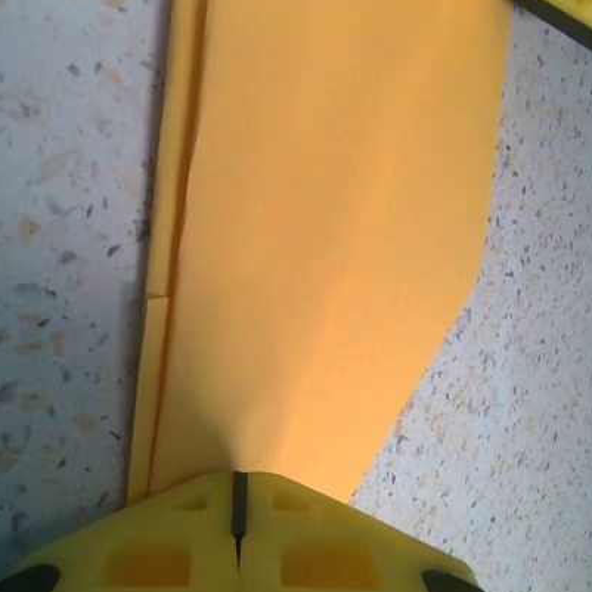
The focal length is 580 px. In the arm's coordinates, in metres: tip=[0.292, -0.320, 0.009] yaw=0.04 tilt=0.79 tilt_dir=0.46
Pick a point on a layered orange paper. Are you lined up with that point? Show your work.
Layered orange paper: at (334, 205)
Where the gripper would land, going straight down: (225, 498)
Error right in the image ≈ 0.024 m
Error up in the image ≈ 0.048 m
Image right, in the arm's axes = (cos(yaw), sin(yaw)) = (cos(0.04), sin(0.04)) = (0.999, 0.040)
Image up, in the arm's axes = (-sin(yaw), cos(yaw)) = (-0.040, 0.999)
Move = error right × image right + error up × image up = 0.024 × (0.999, 0.040) + 0.048 × (-0.040, 0.999) = (0.022, 0.049) m
Goal = tip + move = (0.292, -0.320) + (0.022, 0.049) = (0.314, -0.271) m
Distance to move = √(0.022² + 0.049²) = 0.054 m
Lined up (within 0.02 m)? 0.054 ≥ 0.02, so no
